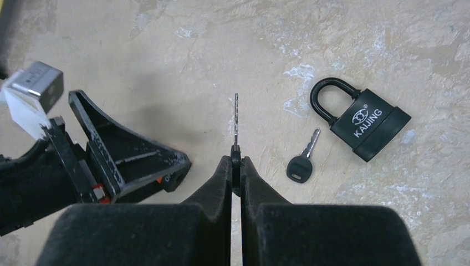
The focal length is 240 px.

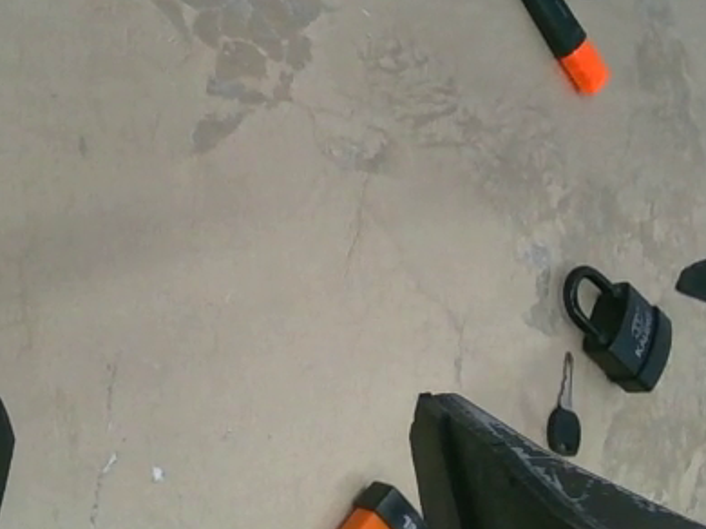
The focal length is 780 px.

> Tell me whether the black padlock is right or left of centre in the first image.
Right
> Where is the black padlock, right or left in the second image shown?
Right
